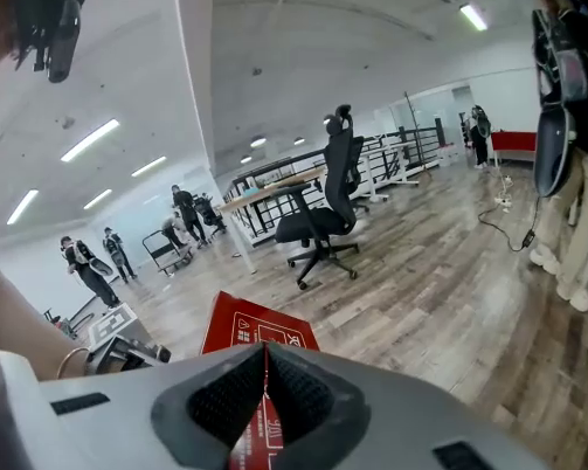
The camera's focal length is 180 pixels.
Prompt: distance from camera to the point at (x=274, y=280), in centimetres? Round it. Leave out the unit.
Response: 157

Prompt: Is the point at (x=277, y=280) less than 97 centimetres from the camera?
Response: No.

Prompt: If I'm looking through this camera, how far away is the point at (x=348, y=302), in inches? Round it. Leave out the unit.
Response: 42

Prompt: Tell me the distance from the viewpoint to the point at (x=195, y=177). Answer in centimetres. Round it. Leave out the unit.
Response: 518

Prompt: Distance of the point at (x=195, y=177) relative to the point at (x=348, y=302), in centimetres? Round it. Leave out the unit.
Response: 590

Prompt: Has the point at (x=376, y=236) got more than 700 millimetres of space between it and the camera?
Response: Yes.

